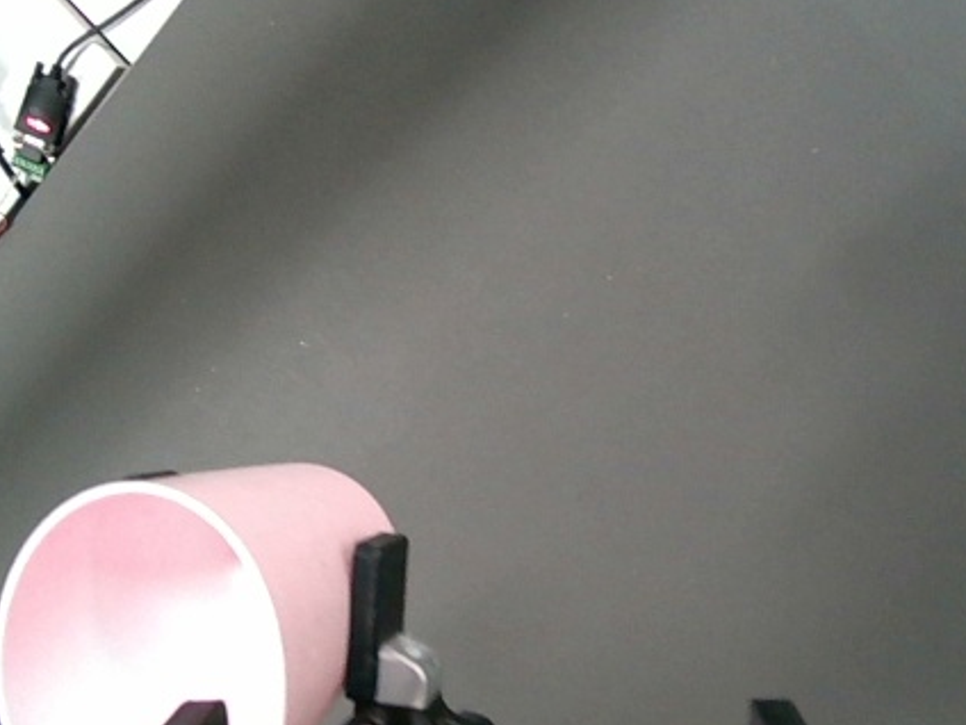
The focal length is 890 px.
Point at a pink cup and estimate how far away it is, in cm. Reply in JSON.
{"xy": [162, 593], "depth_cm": 23.4}
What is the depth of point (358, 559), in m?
0.21
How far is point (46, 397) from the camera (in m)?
0.75
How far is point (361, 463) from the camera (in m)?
0.71
